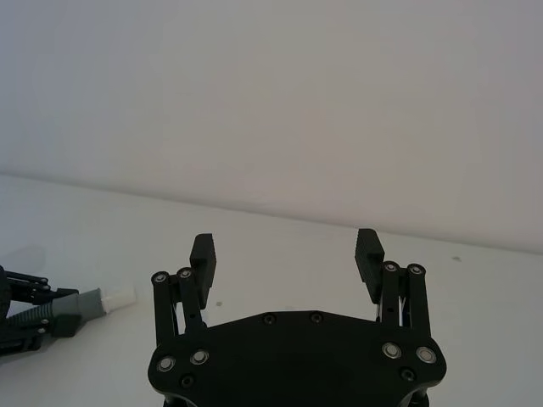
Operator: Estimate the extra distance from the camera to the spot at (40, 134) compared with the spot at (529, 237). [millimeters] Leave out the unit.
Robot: 76
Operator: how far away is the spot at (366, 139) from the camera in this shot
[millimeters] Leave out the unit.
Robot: 364
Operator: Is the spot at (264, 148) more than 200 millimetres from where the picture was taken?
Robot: Yep
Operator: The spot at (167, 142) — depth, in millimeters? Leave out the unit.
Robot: 421
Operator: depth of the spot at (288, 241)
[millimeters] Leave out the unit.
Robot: 377
